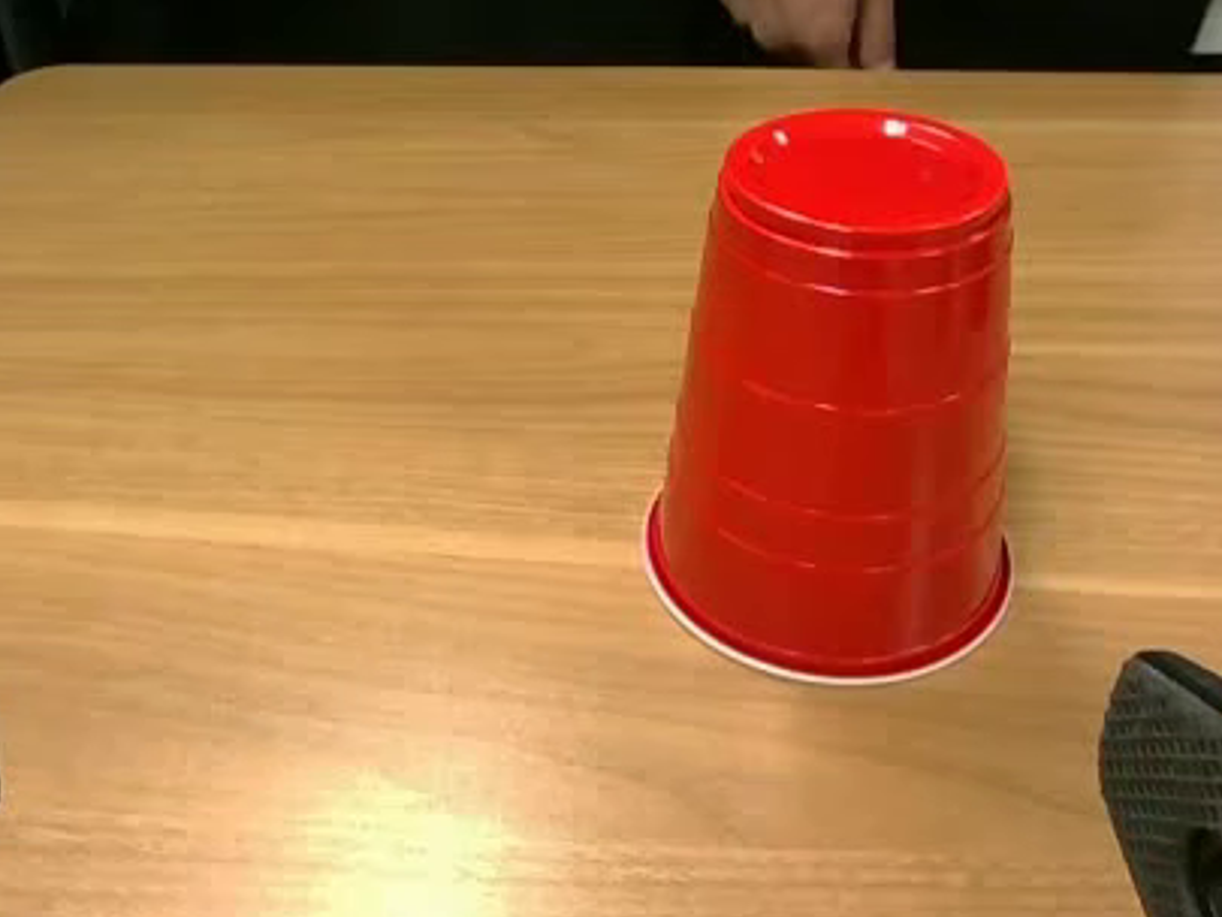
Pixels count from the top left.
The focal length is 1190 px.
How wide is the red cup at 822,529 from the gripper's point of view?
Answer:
7.1 cm
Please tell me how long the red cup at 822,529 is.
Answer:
13.3 cm
